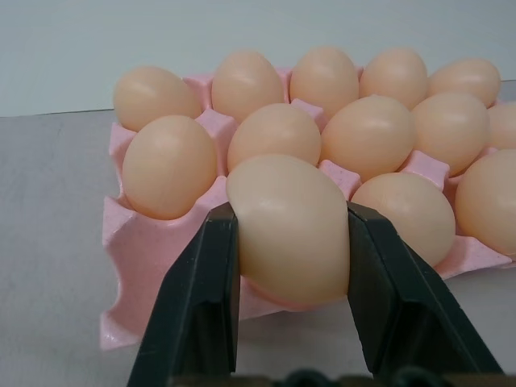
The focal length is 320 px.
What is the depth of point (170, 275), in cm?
6.9
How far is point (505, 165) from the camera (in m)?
0.127
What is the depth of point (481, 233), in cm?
12.4
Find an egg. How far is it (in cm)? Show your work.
Pixel: (169, 167)
Opposite edges: (132, 205), (203, 127)
Size in the image = √((203 - 132)² + (205 - 127)²) = 105 px
True size ≈ 4.2 cm
Depth = focal length · true size / size in the image = 320 · 4.2 / 105 = 12.8 cm
